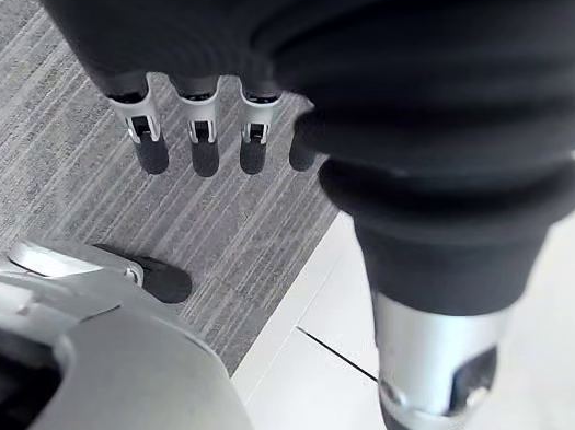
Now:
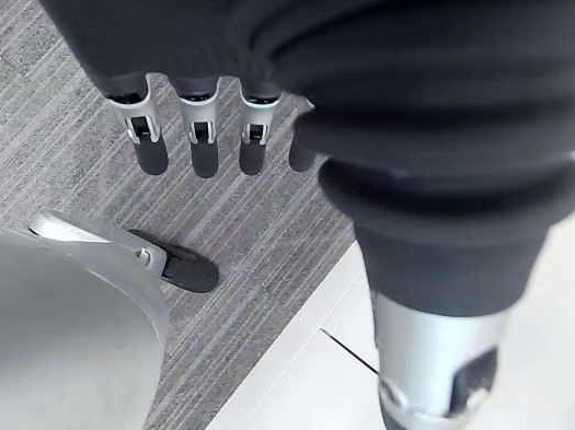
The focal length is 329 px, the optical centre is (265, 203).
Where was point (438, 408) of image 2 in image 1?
on the gripper
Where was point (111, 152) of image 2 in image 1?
[67, 165]
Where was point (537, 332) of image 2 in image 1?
hidden
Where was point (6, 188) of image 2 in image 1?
out of view
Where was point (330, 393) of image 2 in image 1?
[310, 389]
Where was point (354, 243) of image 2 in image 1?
[323, 240]
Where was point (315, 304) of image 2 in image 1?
[290, 303]
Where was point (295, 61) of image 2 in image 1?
on the gripper
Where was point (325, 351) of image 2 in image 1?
[303, 348]
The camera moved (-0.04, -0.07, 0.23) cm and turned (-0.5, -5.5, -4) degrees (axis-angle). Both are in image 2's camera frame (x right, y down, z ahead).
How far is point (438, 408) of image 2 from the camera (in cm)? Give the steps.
Same point in image 1: it moves with the camera, so can't triangulate
Estimated depth ≈ 8.7 cm
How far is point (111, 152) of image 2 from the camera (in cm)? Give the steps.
Same point in image 1: (67, 165)
Lens distortion: small
With the camera's turn undone = (67, 165) rotated by (0.5, 5.5, 4) degrees = (111, 152)
Parallax in x = 111 - 111 = 0 px, too small to triangulate
Estimated depth ≈ 52.6 cm
